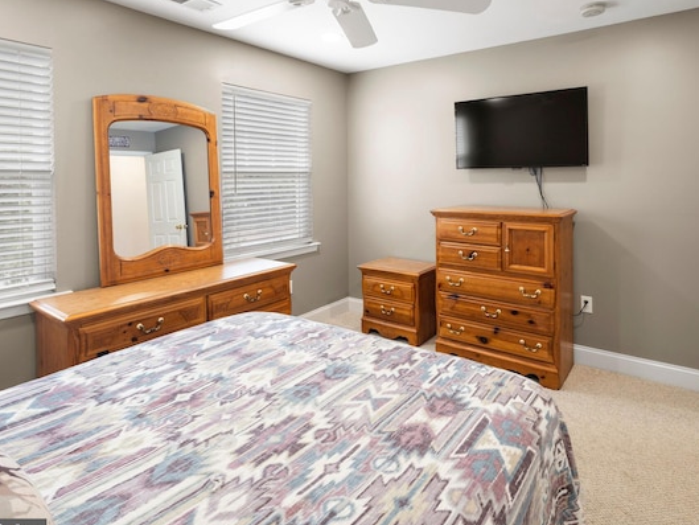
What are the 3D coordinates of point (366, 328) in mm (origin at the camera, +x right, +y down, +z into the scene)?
(162, 601, 4184)

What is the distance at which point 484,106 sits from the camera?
3.63 metres

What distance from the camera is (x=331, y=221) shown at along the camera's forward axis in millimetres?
4700

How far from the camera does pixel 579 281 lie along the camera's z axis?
3407mm

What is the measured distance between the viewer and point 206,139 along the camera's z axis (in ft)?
11.4

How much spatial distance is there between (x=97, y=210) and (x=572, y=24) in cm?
335

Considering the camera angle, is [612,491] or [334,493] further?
[612,491]

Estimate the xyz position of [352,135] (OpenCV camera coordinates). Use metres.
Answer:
(0.03, -1.30, 4.74)

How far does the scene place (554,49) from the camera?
132 inches

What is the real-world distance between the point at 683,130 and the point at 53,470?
3.64 m

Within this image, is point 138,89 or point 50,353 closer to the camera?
point 50,353

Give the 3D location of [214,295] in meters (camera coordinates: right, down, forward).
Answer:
(-0.83, 0.21, 2.92)

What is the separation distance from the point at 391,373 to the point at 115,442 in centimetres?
86

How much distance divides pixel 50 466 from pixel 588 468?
225 cm

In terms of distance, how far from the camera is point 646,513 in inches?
74.8

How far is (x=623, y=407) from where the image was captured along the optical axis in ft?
9.13

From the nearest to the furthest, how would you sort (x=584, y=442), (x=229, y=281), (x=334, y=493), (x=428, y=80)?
(x=334, y=493)
(x=584, y=442)
(x=229, y=281)
(x=428, y=80)

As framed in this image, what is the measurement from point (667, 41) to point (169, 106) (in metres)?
3.32

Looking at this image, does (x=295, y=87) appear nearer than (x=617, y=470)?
No

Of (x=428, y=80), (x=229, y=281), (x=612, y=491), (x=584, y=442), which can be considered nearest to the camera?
(x=612, y=491)

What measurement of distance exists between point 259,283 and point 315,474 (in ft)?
7.32

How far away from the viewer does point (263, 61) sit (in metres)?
3.86

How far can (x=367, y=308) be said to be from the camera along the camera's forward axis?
417cm
